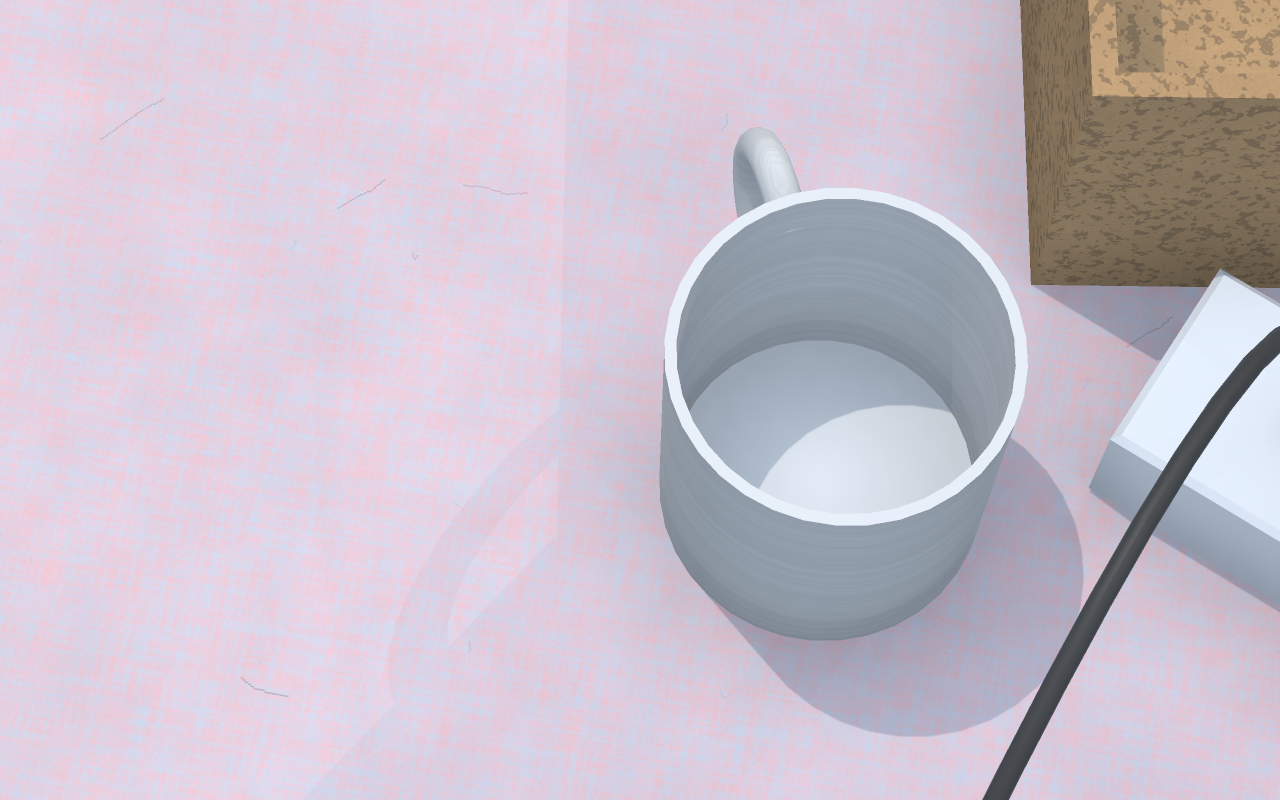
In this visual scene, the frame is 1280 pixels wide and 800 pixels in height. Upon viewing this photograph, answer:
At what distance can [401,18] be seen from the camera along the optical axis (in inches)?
34.86

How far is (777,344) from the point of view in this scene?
84.4 cm

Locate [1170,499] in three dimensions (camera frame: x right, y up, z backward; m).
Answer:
(0.103, -0.019, -0.584)

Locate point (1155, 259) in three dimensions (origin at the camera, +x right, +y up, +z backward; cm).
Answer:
(14.4, 3.9, -83.9)

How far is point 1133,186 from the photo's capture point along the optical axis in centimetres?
79.4

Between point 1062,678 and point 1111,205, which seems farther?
point 1111,205

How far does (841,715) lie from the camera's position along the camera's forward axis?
0.81 metres

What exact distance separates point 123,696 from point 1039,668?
249 millimetres

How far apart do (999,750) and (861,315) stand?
0.407 feet

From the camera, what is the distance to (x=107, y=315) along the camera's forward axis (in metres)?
0.85

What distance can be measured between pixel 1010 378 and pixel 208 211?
249 millimetres

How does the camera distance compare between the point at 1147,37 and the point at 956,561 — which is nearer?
the point at 956,561

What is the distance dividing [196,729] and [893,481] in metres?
0.20

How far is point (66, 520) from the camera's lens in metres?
0.83

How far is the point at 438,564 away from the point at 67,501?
0.10 meters

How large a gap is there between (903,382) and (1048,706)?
0.27m

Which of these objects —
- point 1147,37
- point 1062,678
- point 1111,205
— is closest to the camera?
point 1062,678

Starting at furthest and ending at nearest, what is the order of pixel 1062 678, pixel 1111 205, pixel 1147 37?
pixel 1147 37 > pixel 1111 205 > pixel 1062 678

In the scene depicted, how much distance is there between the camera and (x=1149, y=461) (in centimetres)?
79.4

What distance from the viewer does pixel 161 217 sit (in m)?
0.86

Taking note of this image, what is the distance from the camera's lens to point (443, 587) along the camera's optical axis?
2.702 feet

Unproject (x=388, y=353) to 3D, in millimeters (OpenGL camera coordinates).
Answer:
(-71, 13, -848)
